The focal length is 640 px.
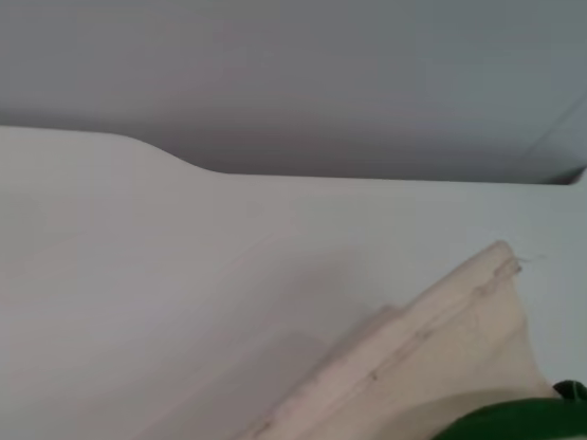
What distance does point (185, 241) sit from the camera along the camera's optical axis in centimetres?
35.9

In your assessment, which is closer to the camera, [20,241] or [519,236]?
[20,241]

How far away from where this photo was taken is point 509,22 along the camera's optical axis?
38.8cm

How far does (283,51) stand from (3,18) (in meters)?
0.14

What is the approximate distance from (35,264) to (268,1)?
17.8 centimetres

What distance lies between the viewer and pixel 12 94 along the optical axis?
0.34 m

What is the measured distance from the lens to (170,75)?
359mm

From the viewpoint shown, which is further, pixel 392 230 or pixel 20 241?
pixel 392 230

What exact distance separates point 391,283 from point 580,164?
10.51 inches

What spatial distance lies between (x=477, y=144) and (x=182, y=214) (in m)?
0.25

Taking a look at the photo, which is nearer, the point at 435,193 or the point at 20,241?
the point at 20,241

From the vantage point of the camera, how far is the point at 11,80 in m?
0.33

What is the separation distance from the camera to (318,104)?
41.1 cm

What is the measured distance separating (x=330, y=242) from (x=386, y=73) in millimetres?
111

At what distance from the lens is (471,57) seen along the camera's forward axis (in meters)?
0.41

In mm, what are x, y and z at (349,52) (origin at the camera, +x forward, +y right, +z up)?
(378, 33, 98)

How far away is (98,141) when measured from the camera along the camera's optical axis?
14.85 inches

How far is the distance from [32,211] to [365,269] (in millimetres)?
198

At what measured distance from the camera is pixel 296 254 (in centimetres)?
38.8

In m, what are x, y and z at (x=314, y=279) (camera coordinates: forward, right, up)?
(0.384, 0.013, -0.036)

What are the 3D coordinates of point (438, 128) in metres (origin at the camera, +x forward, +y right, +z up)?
(0.465, 0.104, 0.066)
